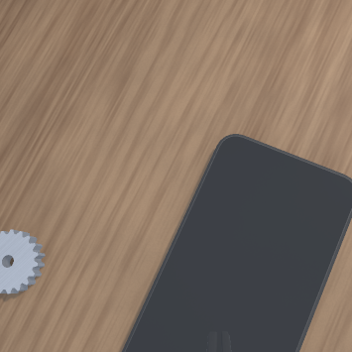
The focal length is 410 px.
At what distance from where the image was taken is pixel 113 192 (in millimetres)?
225

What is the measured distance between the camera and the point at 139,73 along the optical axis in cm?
24.0

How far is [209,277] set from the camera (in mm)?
197

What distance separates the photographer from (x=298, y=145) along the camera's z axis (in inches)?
8.44

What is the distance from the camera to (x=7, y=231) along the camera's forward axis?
230mm

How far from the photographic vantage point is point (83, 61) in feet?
0.814

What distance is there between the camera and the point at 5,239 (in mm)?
220

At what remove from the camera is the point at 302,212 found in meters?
0.197

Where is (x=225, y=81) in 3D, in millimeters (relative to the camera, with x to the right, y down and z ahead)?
(28, -52, 230)

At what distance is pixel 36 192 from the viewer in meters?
0.233
